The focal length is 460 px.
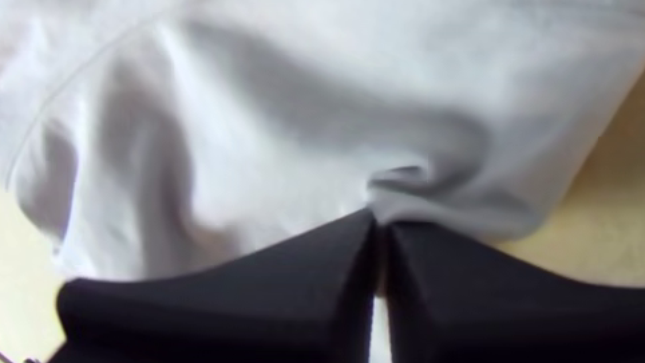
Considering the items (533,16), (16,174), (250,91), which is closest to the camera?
(533,16)

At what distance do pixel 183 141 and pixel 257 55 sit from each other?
0.037m

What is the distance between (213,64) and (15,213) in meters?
0.162

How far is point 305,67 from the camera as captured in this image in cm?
10.3

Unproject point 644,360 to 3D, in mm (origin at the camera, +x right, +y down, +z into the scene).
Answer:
(32, 21, 37)

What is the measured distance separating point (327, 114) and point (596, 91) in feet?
0.198

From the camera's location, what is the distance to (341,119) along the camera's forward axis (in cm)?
10.5

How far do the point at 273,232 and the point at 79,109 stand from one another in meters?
0.073

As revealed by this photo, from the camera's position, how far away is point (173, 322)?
4.2cm

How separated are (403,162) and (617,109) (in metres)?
0.052

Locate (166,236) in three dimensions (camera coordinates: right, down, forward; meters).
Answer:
(-0.050, 0.019, 0.141)

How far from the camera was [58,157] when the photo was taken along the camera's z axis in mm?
143

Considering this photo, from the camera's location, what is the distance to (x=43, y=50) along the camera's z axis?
13.0cm

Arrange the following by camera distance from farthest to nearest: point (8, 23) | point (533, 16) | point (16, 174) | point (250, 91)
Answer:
point (16, 174), point (8, 23), point (250, 91), point (533, 16)

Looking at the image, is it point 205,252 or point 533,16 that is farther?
point 205,252

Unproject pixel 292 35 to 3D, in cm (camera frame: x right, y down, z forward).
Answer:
(-0.7, -3.3, 10.1)

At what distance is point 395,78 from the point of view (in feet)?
0.321

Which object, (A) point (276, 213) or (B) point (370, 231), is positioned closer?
(B) point (370, 231)

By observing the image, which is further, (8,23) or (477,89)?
(8,23)

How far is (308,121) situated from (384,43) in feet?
0.085

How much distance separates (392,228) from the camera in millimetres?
93

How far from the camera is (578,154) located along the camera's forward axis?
92 mm

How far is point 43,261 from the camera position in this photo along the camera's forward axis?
0.202 meters
